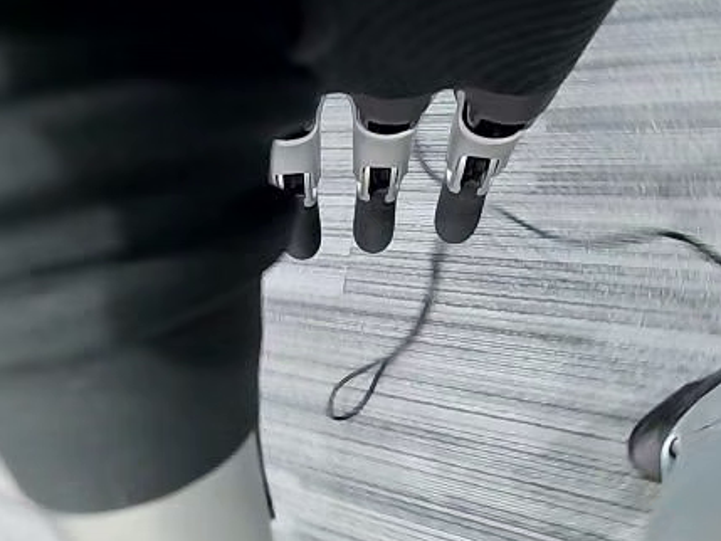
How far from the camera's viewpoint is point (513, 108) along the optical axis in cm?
11.5

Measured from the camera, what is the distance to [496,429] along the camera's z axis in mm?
566

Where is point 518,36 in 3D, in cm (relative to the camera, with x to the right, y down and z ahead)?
(2.4, -3.5, 7.9)

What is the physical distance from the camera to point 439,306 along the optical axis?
0.609 metres

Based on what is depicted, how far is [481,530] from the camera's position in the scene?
1.826 feet

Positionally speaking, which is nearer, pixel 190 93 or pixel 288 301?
pixel 190 93

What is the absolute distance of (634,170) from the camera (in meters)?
0.547

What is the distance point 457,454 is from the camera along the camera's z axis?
1.894ft

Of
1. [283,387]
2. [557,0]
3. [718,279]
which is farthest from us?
[283,387]

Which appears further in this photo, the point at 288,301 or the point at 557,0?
the point at 288,301

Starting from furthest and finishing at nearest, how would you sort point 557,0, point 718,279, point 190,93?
point 718,279 > point 557,0 > point 190,93

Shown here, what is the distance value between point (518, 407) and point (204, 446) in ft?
1.803

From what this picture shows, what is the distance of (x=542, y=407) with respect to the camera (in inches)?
21.73

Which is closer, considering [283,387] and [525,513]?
[525,513]

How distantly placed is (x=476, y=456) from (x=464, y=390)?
0.073 meters

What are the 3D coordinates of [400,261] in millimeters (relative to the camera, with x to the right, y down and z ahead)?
(51, -11, 634)

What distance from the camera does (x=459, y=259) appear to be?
0.607 meters

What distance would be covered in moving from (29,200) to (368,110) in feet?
0.314

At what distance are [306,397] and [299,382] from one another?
22mm

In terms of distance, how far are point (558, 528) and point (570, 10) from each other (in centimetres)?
57.5

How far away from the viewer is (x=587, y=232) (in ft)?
1.827

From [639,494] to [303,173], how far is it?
20.75 inches

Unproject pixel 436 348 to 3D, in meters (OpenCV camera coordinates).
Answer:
(0.091, 0.093, 0.604)
